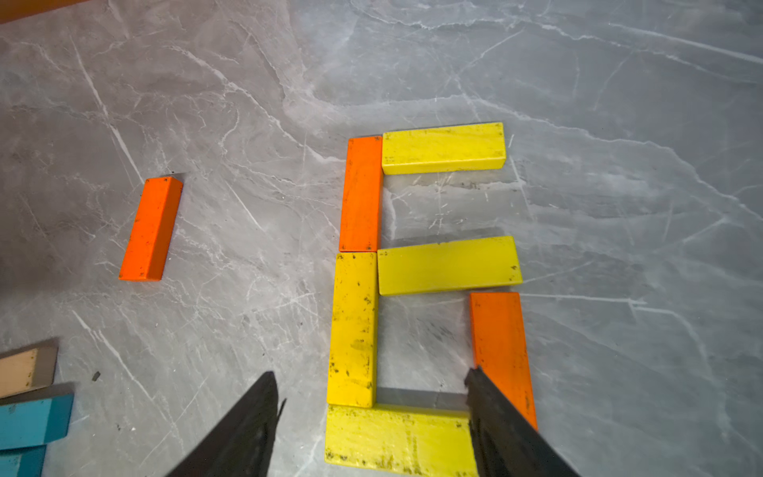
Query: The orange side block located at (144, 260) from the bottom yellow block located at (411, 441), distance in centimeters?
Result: 24.6
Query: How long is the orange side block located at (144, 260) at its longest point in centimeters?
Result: 8.9
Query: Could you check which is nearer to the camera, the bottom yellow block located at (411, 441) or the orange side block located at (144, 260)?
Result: bottom yellow block
